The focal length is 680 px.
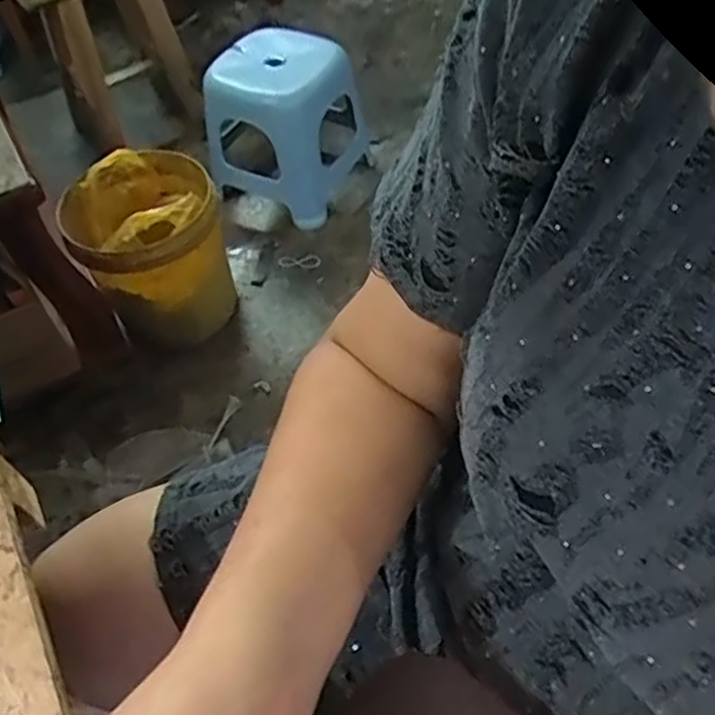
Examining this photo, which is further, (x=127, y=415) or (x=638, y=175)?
(x=127, y=415)

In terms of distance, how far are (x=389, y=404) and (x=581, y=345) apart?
0.13 meters

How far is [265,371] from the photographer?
4.273ft

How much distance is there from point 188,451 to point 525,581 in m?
1.00

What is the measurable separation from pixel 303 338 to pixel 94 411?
41.9 cm

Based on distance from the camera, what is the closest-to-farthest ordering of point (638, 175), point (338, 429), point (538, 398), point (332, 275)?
1. point (638, 175)
2. point (538, 398)
3. point (338, 429)
4. point (332, 275)

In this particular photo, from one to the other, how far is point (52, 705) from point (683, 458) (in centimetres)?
30.1

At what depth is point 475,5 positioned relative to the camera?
262mm

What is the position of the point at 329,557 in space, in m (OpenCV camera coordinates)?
(-0.011, 0.081, 0.274)

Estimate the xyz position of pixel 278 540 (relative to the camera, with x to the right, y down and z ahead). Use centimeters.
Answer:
(-3.2, 7.4, 27.4)

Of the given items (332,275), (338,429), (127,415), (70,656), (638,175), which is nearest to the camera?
(638,175)

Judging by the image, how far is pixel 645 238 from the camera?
0.700 feet

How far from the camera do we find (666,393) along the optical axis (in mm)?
219

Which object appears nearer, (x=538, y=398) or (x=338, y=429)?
(x=538, y=398)

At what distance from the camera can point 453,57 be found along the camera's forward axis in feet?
0.90

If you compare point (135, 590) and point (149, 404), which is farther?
point (149, 404)

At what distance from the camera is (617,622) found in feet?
0.78

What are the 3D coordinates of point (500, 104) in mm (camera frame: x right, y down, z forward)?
(51, -90, 241)

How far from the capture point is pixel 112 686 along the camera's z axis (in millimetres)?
481

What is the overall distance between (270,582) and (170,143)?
1.88 metres

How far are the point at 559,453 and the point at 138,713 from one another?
0.523ft

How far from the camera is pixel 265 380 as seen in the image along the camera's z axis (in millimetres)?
1291

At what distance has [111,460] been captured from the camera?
1.17 metres
